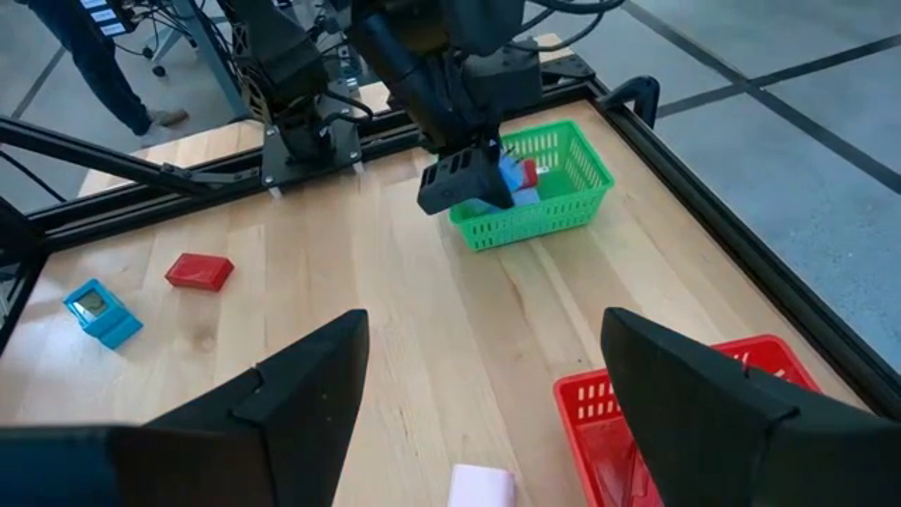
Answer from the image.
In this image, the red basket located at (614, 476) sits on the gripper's right.
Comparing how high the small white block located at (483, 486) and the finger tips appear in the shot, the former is lower.
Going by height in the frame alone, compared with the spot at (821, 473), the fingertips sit higher.
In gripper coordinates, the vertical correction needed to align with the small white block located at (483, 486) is 19.0 cm down.
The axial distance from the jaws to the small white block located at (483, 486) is 12.6 cm.
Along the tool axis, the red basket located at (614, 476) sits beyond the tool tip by 13.8 cm.
